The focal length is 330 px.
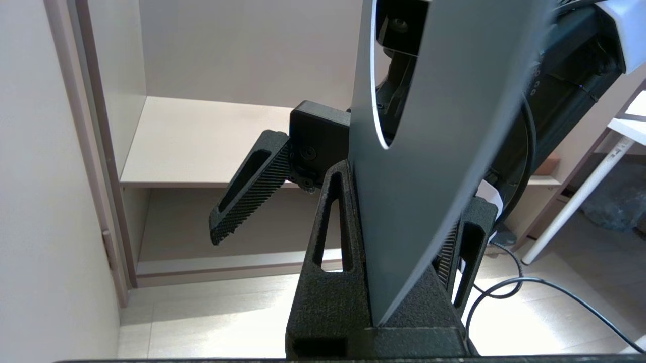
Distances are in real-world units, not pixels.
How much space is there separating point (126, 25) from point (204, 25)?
0.24 metres

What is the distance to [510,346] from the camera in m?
1.09

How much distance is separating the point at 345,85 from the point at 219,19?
488 mm

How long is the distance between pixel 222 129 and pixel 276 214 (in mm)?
404

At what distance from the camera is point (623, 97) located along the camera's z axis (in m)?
1.04

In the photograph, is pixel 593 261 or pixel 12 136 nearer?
pixel 12 136

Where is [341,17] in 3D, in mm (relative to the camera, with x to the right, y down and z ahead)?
(65, -569, 1071)

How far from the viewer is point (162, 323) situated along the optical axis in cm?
92.5

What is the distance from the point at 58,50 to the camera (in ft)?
1.66

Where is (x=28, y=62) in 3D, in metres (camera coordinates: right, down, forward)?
(-0.378, -0.165, 0.416)

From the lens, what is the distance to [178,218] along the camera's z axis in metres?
1.16

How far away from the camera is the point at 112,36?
0.69 meters

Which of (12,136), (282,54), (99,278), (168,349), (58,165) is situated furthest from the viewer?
(282,54)

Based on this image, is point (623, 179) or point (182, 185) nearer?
point (182, 185)

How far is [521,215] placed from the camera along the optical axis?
1.38 metres

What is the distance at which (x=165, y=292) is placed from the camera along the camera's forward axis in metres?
0.99

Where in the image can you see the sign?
[444, 125]

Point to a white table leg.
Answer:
(580, 201)

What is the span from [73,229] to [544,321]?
1.49 m
